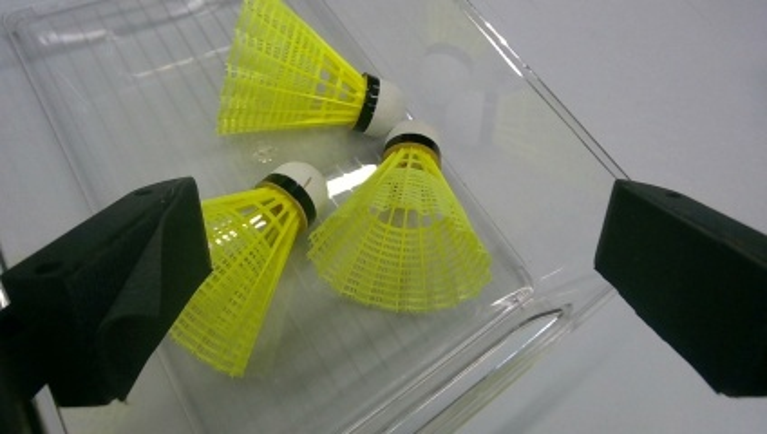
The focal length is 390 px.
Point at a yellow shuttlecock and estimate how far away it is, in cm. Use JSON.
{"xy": [257, 219], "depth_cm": 14.5}
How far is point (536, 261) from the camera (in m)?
0.189
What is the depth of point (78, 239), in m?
0.061
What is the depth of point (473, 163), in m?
0.204
